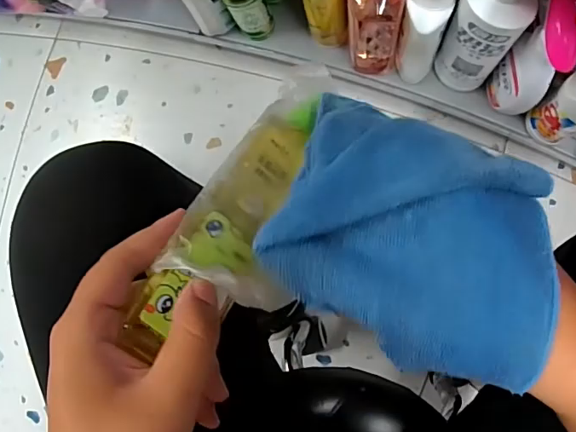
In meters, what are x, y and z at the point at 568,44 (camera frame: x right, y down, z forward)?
(0.263, -0.178, 0.437)

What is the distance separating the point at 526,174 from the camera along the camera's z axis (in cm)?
20.2

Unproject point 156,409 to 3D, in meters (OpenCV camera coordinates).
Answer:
(-0.055, 0.078, 0.200)

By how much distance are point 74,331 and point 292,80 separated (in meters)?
0.214

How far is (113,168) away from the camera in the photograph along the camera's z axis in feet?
1.132

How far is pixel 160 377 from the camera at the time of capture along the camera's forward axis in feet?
0.679

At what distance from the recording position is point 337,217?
196 millimetres

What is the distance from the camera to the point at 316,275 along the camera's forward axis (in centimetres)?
20.5

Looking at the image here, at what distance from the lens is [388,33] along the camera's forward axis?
0.563 metres

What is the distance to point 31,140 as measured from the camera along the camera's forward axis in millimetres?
846

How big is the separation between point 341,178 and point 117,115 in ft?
2.353

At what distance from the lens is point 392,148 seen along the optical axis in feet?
0.640

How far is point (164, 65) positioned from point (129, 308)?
67.5cm

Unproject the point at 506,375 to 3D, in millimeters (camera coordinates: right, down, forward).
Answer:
(86, 60, 186)

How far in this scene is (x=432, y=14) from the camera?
49.9 cm
